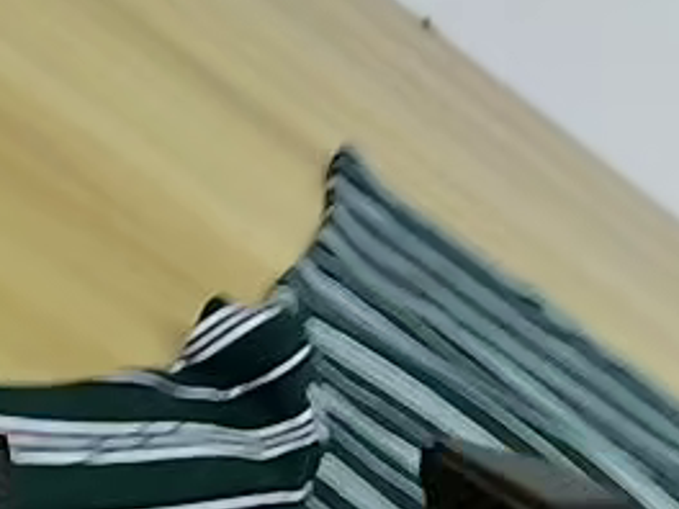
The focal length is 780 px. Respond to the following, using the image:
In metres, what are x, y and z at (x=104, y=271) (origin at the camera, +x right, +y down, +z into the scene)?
(-0.070, 0.004, 0.226)

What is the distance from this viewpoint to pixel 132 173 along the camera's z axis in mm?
281

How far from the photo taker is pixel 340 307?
301 mm

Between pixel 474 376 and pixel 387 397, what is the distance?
71 mm

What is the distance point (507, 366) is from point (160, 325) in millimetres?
193

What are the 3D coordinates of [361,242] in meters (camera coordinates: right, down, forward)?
(0.009, -0.004, 0.358)

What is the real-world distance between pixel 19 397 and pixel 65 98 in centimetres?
15.4

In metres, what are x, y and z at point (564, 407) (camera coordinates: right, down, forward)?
(0.100, 0.071, 0.372)

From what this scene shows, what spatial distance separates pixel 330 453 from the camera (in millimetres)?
226

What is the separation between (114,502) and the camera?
0.529ft

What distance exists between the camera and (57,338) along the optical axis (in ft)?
0.63

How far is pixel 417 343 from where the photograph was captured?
322 millimetres

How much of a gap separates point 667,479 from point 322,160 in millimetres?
224

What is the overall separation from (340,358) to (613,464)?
15.7 centimetres

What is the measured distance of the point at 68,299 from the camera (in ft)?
0.68

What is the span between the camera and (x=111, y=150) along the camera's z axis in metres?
0.28

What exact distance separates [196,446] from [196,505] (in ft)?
0.06

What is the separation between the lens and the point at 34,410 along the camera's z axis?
16.6 centimetres
